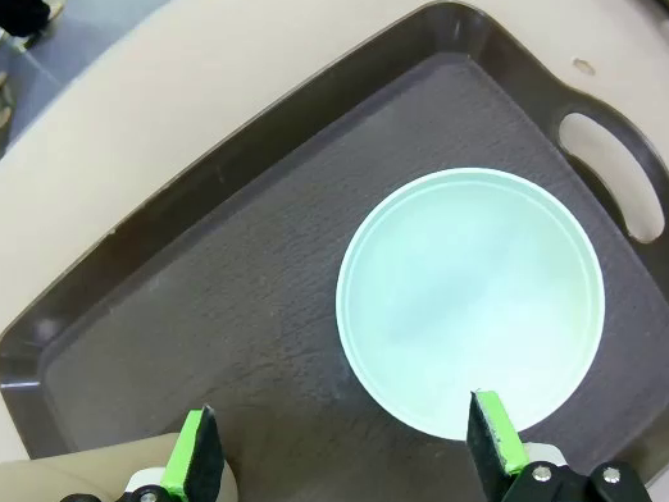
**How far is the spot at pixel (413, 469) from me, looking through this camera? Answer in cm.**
22.3 cm.

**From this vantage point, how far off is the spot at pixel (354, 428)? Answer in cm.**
23.2 cm.

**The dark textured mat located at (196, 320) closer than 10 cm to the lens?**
Nope.

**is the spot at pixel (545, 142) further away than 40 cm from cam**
Nope.

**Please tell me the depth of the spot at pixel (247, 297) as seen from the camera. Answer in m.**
0.253 m.

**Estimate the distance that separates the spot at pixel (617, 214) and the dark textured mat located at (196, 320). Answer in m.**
0.246 m.

